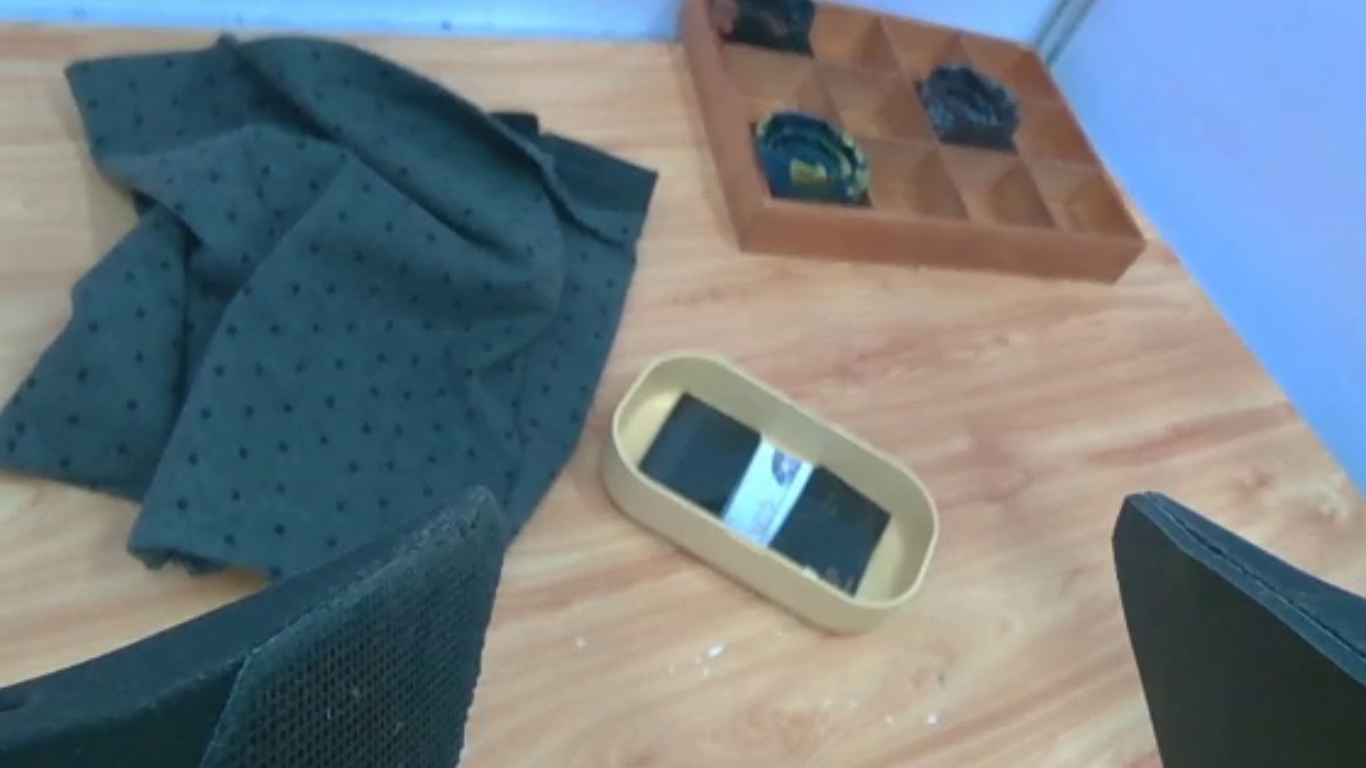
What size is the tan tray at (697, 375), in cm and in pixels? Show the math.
Actual size ≈ 20.1 cm
Edge pixels: (618, 404), (919, 582)
Size in the image = √((919 − 618)² + (582 − 404)²) = 350 px
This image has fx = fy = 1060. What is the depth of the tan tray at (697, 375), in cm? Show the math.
Depth = focal length × actual size / size in the image = 1060 × 20.1 / 350 = 60.9 cm
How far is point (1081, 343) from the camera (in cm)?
83.4
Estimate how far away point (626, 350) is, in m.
0.652
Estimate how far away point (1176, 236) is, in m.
1.033
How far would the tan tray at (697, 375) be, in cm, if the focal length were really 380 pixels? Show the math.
Depth = focal length × actual size / size in the image = 380 × 20.1 / 350 = 21.8 cm
